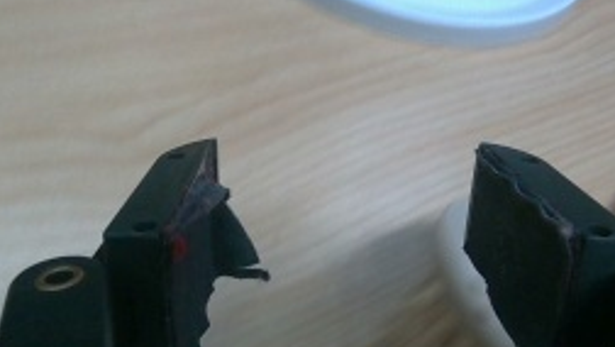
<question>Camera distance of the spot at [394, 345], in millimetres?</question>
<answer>Close to 166 mm.</answer>
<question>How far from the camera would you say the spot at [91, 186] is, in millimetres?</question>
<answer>180 mm from the camera.</answer>
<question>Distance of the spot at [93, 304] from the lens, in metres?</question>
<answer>0.064 m from the camera.</answer>
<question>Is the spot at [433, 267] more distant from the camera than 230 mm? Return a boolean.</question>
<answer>false</answer>
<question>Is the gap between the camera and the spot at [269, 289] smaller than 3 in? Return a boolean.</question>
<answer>false</answer>
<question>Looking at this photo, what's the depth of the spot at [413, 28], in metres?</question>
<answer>0.247 m from the camera.</answer>
